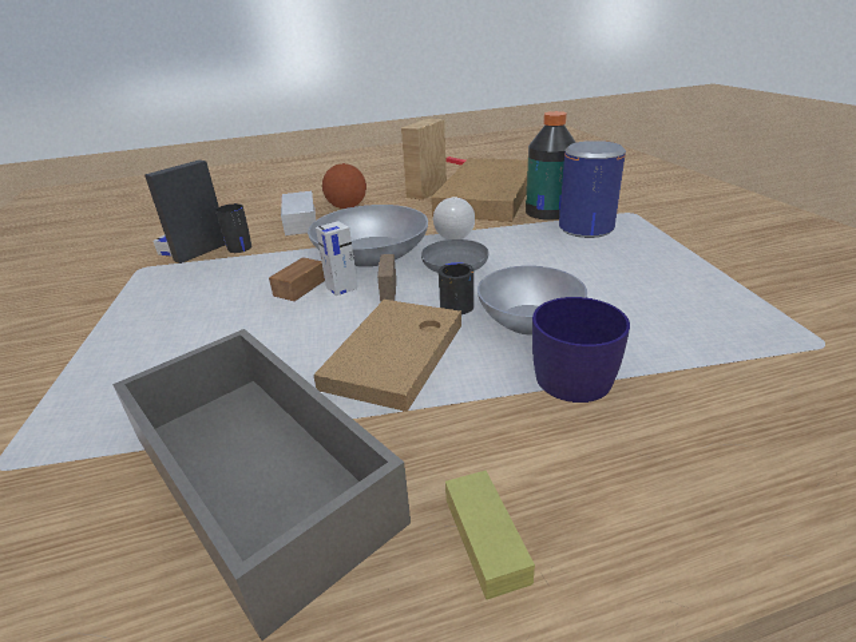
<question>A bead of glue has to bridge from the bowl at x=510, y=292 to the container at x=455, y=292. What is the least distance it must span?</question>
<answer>Approx. 0.009 m.</answer>
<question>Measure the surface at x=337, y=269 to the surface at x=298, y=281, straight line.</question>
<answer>Approx. 0.047 m.</answer>
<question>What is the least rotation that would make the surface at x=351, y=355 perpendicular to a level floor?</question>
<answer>Approx. 90°.</answer>
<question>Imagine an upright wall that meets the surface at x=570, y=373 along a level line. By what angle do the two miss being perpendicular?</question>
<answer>Approx. 85°.</answer>
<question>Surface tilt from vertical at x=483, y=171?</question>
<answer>Approx. 90°.</answer>
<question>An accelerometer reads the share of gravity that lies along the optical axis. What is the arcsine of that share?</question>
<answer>Approx. 32°.</answer>
